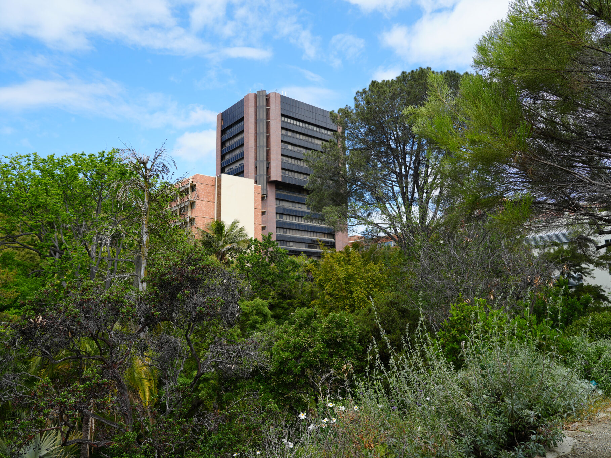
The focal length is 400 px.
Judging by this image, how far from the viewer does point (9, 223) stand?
55.6ft

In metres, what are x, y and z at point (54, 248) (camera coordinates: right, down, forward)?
(-10.94, 0.87, 17.36)

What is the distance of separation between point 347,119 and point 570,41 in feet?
43.9

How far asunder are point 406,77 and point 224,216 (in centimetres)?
3516

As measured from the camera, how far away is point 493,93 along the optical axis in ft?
26.4

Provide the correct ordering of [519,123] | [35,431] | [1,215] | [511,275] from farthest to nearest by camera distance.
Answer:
[1,215]
[511,275]
[519,123]
[35,431]

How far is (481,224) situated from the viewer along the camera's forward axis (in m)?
10.9

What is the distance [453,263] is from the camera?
11274mm

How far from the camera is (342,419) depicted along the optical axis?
438 cm

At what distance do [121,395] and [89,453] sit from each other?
3.81 meters

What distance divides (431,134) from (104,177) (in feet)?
48.9

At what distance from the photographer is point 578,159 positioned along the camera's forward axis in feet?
27.5

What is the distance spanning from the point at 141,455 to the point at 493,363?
16.3 ft

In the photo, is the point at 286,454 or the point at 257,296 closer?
the point at 286,454

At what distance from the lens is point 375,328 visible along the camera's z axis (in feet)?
41.6

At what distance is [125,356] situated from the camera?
6195 mm

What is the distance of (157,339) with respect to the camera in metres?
7.08

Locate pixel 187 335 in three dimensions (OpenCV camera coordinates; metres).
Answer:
(-2.00, 1.80, 6.80)

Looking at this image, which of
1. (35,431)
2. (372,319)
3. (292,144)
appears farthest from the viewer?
(292,144)

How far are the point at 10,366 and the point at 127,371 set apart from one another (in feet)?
6.27

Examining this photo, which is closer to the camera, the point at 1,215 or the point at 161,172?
the point at 161,172

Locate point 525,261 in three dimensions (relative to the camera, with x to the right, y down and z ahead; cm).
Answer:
(617, 90, 1134)

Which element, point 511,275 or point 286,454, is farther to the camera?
point 511,275
